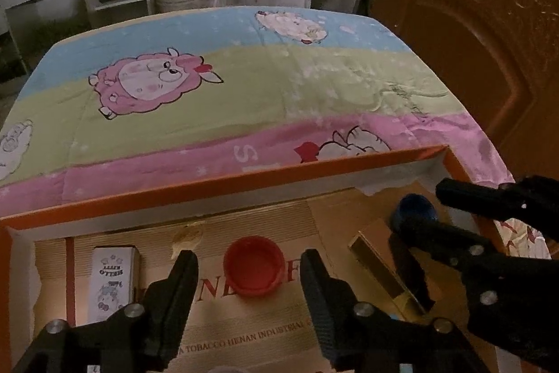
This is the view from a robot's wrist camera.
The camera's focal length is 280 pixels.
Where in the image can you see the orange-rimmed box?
209,186
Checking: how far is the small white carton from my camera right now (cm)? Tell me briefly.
In this image, the depth of the small white carton is roughly 12.0 centimetres.
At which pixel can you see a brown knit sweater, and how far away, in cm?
I can't answer that: there isn't a brown knit sweater in the photo.
